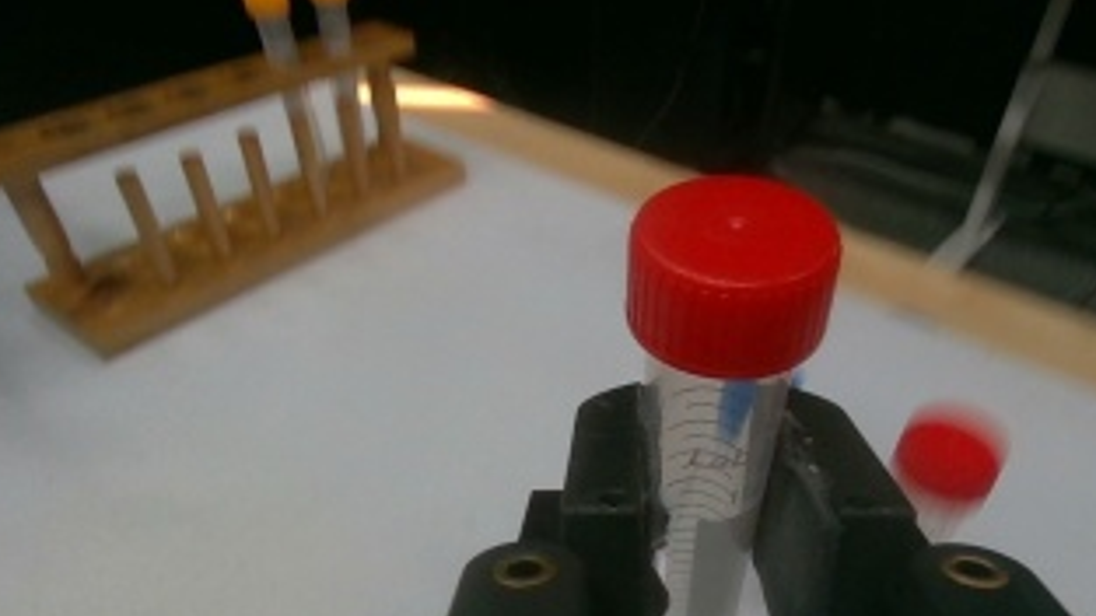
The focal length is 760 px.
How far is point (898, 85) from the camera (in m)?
2.030
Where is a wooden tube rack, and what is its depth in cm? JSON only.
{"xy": [120, 295], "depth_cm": 36.9}
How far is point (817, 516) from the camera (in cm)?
7.6
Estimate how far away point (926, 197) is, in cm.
183.5
